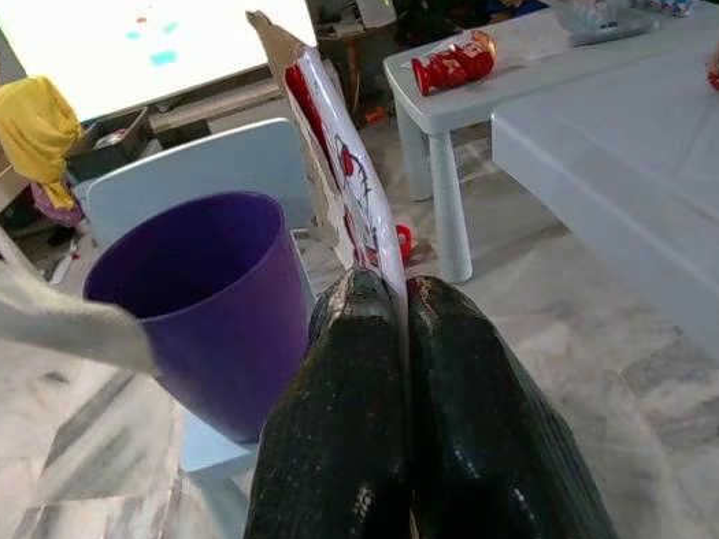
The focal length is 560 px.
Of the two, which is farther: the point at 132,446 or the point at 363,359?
the point at 132,446

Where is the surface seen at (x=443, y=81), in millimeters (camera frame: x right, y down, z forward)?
(182, -413, 1220)

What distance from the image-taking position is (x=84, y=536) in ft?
3.618

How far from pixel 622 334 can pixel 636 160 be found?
92.0 cm

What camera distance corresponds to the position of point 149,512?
3.623 ft

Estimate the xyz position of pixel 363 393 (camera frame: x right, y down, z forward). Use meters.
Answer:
(0.000, 0.014, 0.062)

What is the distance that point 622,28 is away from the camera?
1.233 metres

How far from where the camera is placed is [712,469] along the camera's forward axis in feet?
2.987

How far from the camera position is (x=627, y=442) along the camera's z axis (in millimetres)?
976

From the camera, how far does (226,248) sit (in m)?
0.851

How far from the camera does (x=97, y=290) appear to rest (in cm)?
72.5

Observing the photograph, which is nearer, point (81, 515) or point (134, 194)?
point (134, 194)

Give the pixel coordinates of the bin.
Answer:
[214,301]

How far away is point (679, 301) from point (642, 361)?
0.933 m

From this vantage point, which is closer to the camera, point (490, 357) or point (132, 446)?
point (490, 357)

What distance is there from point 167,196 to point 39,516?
79.0 centimetres

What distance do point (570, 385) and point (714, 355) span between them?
2.940 feet

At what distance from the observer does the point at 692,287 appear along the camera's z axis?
253 mm
